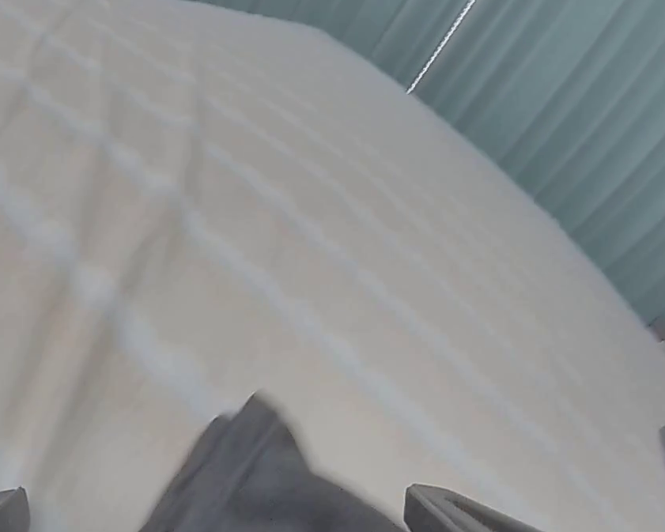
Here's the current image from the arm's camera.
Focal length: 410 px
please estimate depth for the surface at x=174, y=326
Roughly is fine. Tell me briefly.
Depth: 155 mm.
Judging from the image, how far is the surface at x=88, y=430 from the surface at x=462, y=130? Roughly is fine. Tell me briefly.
~1543 mm
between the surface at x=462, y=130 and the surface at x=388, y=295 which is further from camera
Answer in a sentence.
The surface at x=462, y=130 is further.
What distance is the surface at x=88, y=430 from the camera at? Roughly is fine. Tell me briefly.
Maybe 107 mm.
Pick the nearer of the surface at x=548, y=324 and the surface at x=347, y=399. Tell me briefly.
The surface at x=347, y=399, I think.
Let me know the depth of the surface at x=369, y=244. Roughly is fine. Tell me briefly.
About 311 mm from the camera.
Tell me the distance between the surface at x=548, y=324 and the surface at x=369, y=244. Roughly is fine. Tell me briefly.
Roughly 282 mm.
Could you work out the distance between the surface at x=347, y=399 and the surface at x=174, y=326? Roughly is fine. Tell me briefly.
~88 mm
